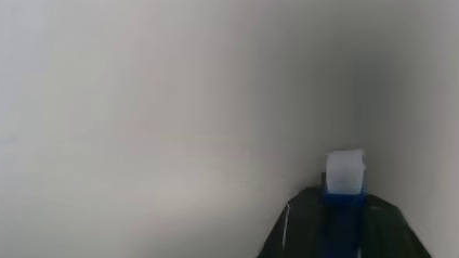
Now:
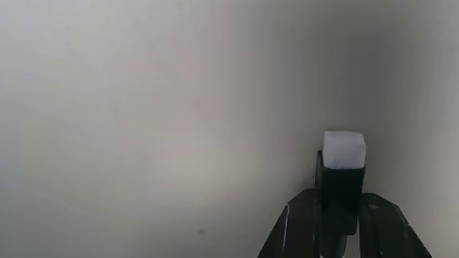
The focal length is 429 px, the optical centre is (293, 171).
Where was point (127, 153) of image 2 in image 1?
[444, 183]
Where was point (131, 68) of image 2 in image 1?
out of view
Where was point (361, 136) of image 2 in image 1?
moved
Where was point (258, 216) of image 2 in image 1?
out of view
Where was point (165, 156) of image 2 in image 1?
out of view
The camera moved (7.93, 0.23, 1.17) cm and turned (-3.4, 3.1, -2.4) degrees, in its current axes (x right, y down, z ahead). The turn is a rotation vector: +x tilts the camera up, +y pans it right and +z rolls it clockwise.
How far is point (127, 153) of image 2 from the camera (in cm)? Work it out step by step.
Same point in image 1: (444, 183)
Lens distortion: small
Corrected for the turn = (444, 183) rotated by (3.4, -3.1, 2.4) degrees = (418, 163)
Parallax in x = 418 - 127 = 291 px
Pixels from centre = 418 - 293 = 125 px
Depth = (focal length × move right - pixels from centre × move ahead) / parallax = (429 × 7.93 - 125 × 1.17) / 291 = (3401.97 - 146.25) / 291 = 3255.72 / 291 = 11.2 cm
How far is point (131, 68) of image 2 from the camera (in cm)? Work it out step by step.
Same point in image 1: out of view, so can't triangulate
Depth ≈ 10.0 cm
